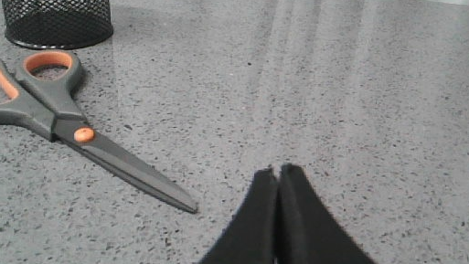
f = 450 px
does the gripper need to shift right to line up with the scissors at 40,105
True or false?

False

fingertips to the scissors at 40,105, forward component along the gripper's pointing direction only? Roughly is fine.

Roughly 146 millimeters

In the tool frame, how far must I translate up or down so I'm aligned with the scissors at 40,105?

Down 36 millimeters

